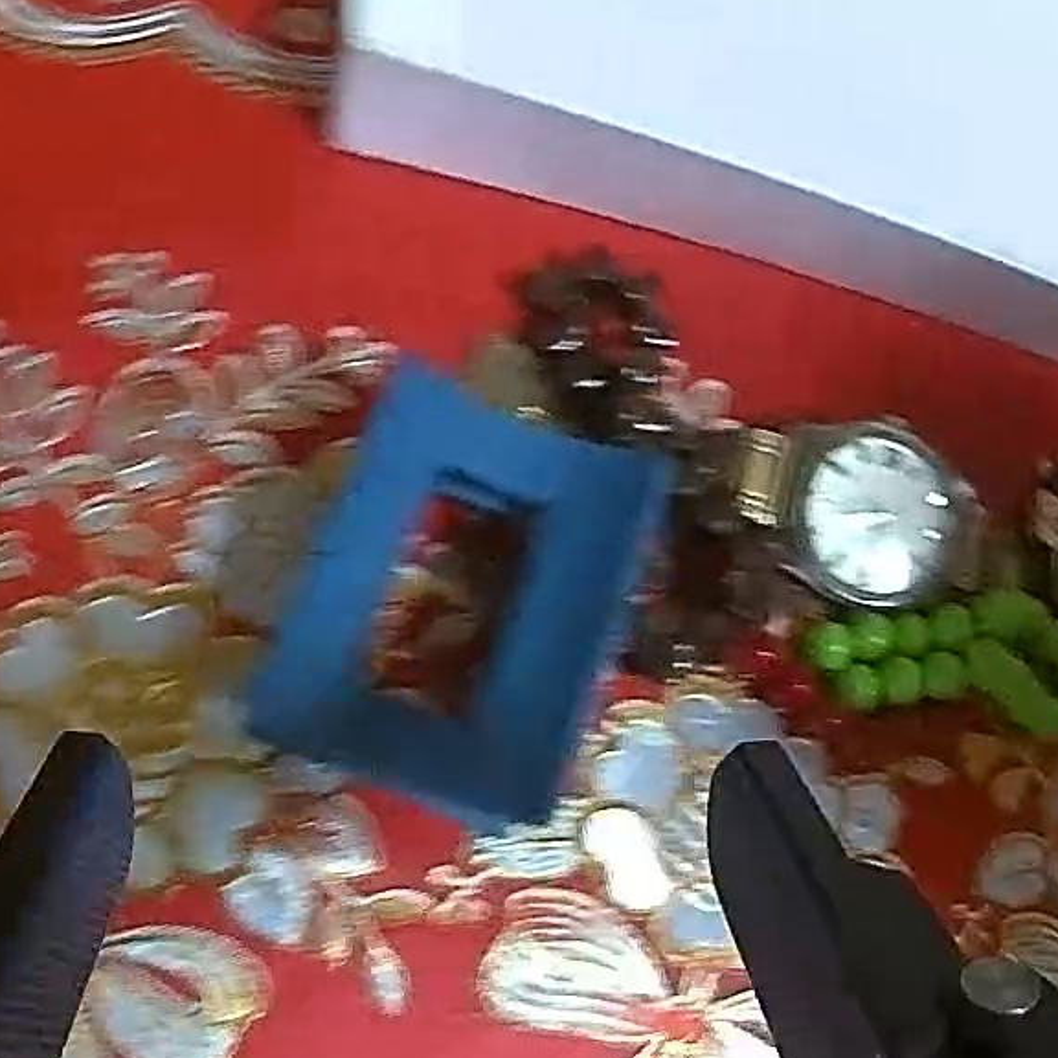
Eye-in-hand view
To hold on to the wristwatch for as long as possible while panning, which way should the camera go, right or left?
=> right
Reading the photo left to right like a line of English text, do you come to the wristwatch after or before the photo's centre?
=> after
